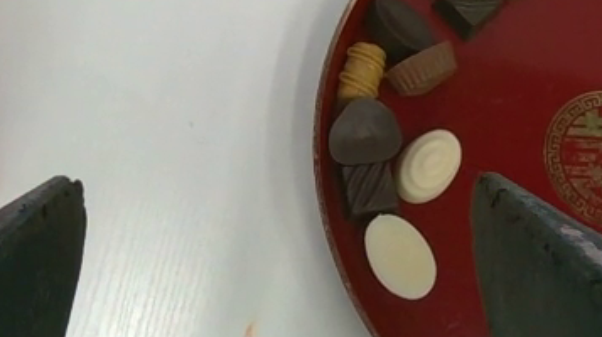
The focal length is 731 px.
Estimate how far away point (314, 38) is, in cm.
37.6
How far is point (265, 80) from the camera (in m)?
0.369
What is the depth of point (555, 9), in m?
0.382
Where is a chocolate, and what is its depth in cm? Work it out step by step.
Location: (428, 163)
Edges: (399, 194), (456, 137)
Size in pixels = sqrt((456 - 399)^2 + (194 - 137)^2) = 81 px
Actual size ≈ 3.9 cm
Depth = focal length * actual size / size in pixels = 731 * 3.9 / 81 = 35.2 cm
